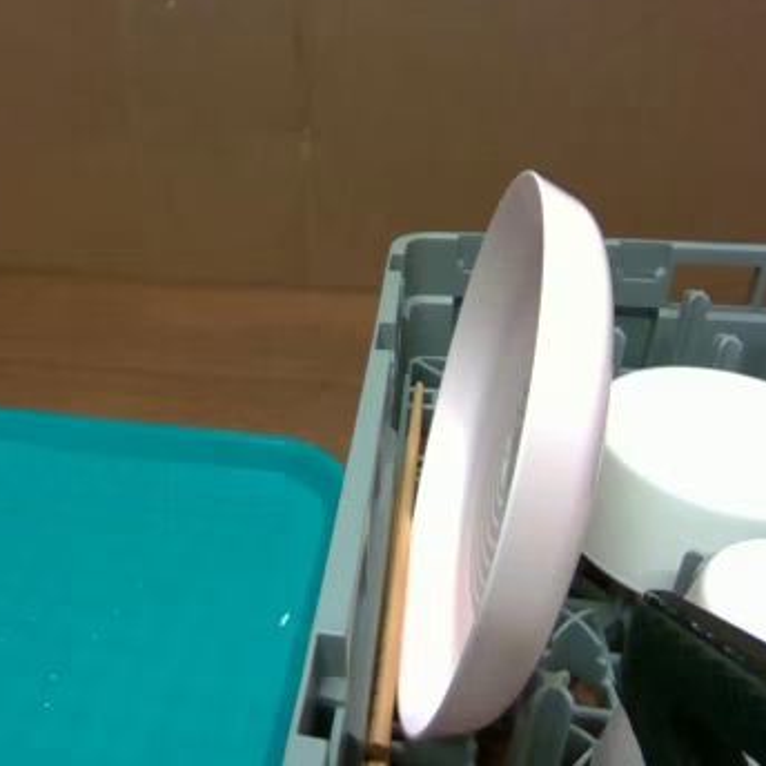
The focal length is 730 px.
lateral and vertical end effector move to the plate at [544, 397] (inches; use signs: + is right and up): [+2.0, +0.3]
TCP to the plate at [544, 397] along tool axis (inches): 2.1
